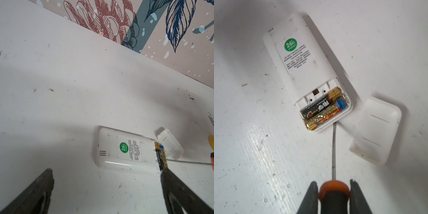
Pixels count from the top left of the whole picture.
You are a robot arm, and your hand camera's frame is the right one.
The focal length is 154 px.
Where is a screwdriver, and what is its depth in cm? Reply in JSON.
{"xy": [333, 201], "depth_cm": 7.4}
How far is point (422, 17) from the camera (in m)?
0.169
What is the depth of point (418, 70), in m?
0.159
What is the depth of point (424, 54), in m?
0.161
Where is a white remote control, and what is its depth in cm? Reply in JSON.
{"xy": [303, 61], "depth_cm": 16.1}
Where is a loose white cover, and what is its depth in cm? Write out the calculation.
Position in the image: (376, 130)
Edges: (366, 160), (385, 102)
Size in the image = sqrt((385 - 366)^2 + (160 - 102)^2) = 61 px
Actual size: about 5.6 cm
Distance = focal length * actual size / size in the image = 154 * 5.6 / 61 = 14.1 cm
